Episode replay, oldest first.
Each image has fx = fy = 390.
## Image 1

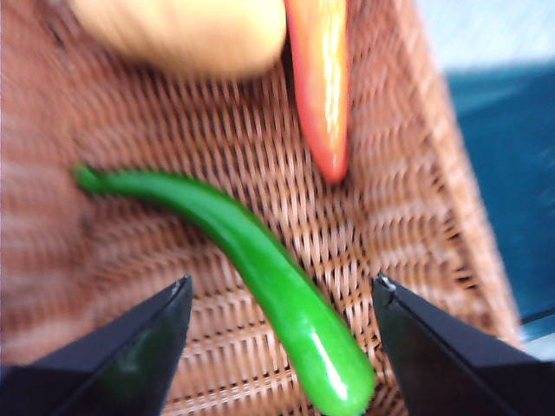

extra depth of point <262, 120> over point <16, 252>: 7 cm
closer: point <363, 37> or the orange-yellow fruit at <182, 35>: The orange-yellow fruit at <182, 35>
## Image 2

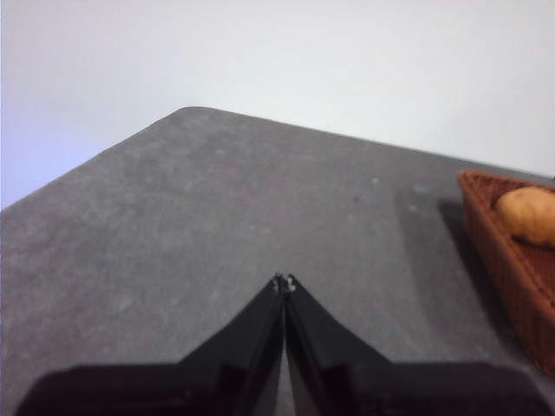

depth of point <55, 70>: 76 cm
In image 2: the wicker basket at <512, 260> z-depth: 30 cm
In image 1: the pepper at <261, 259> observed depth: 17 cm
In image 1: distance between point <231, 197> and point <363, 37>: 11 cm
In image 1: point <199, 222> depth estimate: 18 cm
